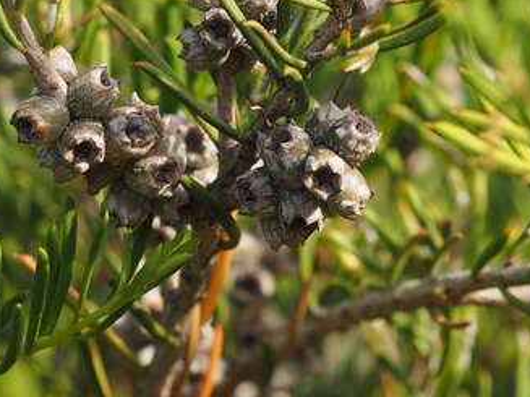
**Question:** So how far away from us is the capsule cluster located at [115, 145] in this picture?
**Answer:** 13.3 centimetres

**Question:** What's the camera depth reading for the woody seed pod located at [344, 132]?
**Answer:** 13.1 centimetres

